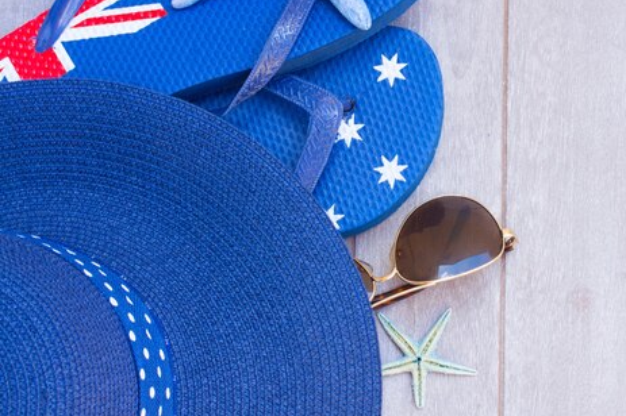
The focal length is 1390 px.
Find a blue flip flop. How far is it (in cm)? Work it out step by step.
Position in the image: (350, 124)
Edges: (185, 97), (442, 111)
Apparent span = sqrt((442 - 185)^2 + (111 - 97)^2) = 257 px
Physical span ≈ 13.9 cm
Distance from the camera = focal length * physical span / apparent span = 1390 * 13.9 / 257 = 75.2 cm
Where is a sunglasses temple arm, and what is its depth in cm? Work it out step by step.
Position in the image: (396, 295)
Edges: (371, 304), (433, 282)
Apparent span = sqrt((433 - 371)^2 + (304 - 282)^2) = 66 px
Physical span ≈ 3.6 cm
Distance from the camera = focal length * physical span / apparent span = 1390 * 3.6 / 66 = 75.8 cm
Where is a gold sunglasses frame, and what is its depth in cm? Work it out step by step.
Position in the image: (426, 284)
Edges: (365, 289), (502, 226)
Apparent span = sqrt((502 - 365)^2 + (289 - 226)^2) = 151 px
Physical span ≈ 8.2 cm
Distance from the camera = focal length * physical span / apparent span = 1390 * 8.2 / 151 = 75.5 cm
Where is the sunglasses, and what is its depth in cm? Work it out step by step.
Position in the image: (440, 247)
Edges: (365, 285), (495, 219)
Apparent span = sqrt((495 - 365)^2 + (285 - 219)^2) = 146 px
Physical span ≈ 7.9 cm
Distance from the camera = focal length * physical span / apparent span = 1390 * 7.9 / 146 = 75.2 cm
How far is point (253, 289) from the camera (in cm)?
64.8
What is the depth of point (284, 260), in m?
0.651
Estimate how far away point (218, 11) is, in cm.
74.2
